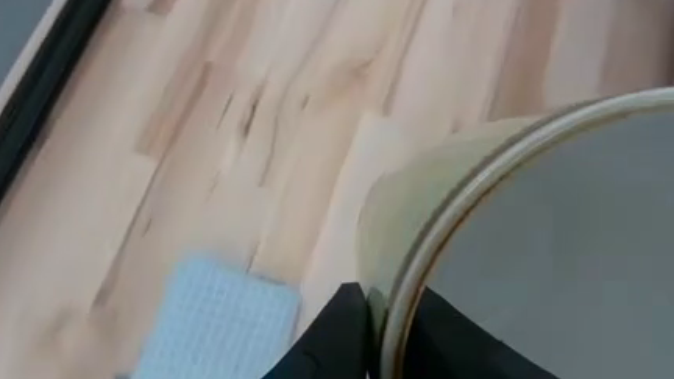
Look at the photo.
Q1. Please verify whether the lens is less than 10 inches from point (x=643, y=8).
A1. Nope.

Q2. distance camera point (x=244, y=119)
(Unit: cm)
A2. 39.6 centimeters.

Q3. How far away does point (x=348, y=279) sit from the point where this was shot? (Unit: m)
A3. 0.360 meters.

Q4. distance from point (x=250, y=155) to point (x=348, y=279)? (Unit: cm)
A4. 12.0 centimeters.

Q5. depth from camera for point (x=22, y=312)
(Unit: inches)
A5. 13.4 inches.

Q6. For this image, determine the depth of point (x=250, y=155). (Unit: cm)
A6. 38.7 centimeters.

